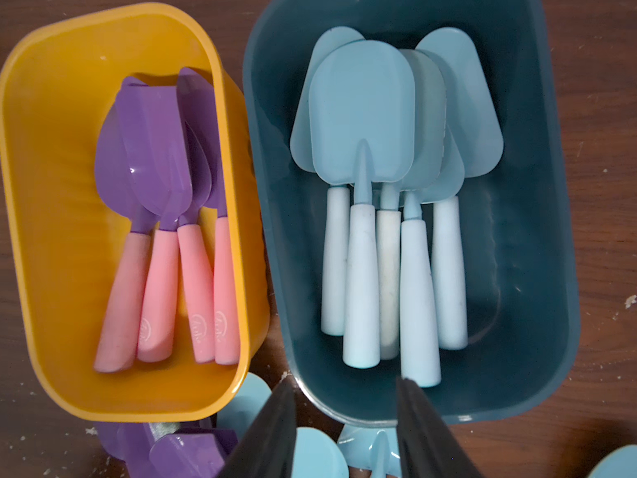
closer one (point (391, 432), the blue storage box at (539, 249)) - The blue storage box at (539, 249)
point (428, 342) range from camera - 7 inches
point (556, 411) range from camera - 8 inches
the yellow storage box at (36, 207) depth value - 9 inches
camera range to point (481, 253) - 8 inches
point (17, 384) depth from viewpoint - 11 inches
point (61, 368) z-depth - 9 inches
depth reading for point (140, 14) - 7 inches
